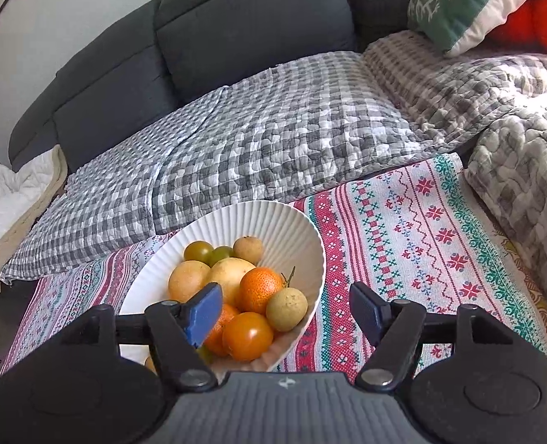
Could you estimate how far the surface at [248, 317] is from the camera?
Approx. 19 centimetres
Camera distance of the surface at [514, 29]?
Approx. 25 centimetres
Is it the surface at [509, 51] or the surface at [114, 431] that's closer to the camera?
The surface at [114, 431]
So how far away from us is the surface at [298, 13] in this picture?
Approx. 63 centimetres
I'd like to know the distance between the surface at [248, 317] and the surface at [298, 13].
Approx. 73 centimetres
